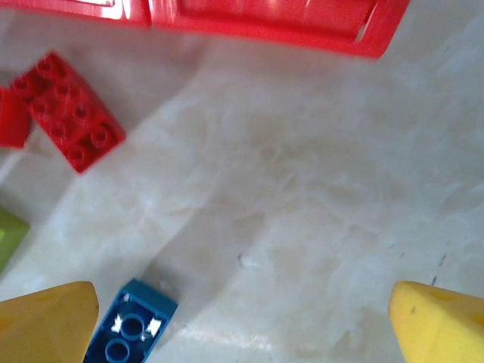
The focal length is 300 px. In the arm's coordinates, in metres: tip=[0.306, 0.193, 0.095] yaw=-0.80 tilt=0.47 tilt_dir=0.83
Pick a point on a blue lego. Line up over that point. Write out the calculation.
Blue lego: at (137, 319)
Spot straight below the gripper: (247, 246)
Offset right in the image ≈ -0.061 m
Offset up in the image ≈ -0.037 m
Image right, in the arm's axes = (cos(yaw), sin(yaw)) = (cos(-0.80), sin(-0.80)) = (0.697, -0.717)
Image up, in the arm's axes = (-sin(yaw), cos(yaw)) = (0.717, 0.697)
Move = offset right × image right + offset up × image up = -0.061 × (0.697, -0.717) + (-0.037) × (0.717, 0.697) = (-0.069, 0.018) m
New position = tip + move = (0.306, 0.193) + (-0.069, 0.018) = (0.237, 0.211) m
Length of the move = √((-0.069)² + 0.018²) = 0.071 m
Lined up before the move (within 0.02 m)? 0.071 ≥ 0.02, so no
